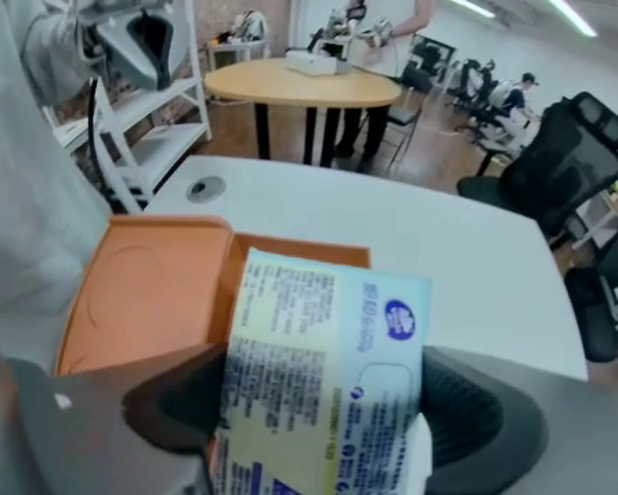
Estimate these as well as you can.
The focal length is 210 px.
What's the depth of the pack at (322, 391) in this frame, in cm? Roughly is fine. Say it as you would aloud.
six centimetres
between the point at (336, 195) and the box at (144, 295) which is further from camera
the point at (336, 195)
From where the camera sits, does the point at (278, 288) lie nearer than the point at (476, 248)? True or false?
true
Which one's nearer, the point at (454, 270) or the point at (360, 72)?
the point at (454, 270)
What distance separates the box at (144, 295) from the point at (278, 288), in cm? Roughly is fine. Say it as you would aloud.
fifteen centimetres
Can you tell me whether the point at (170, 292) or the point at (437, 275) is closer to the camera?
the point at (170, 292)
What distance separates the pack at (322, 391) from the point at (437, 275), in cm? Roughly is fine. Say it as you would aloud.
twenty-six centimetres
